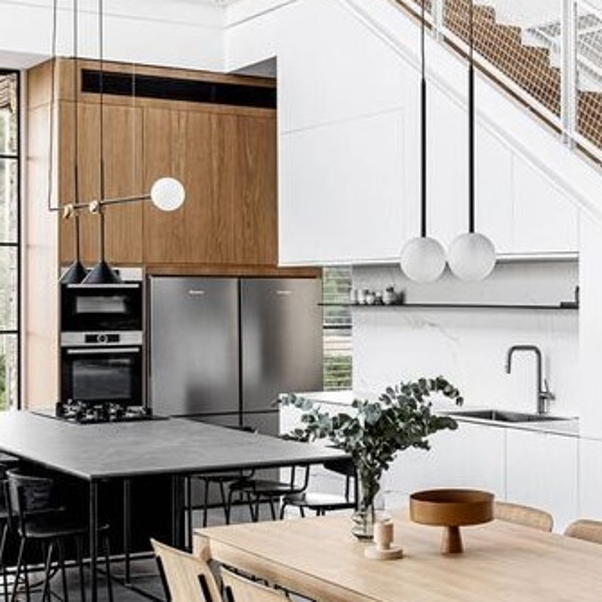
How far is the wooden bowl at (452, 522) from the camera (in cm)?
439.8
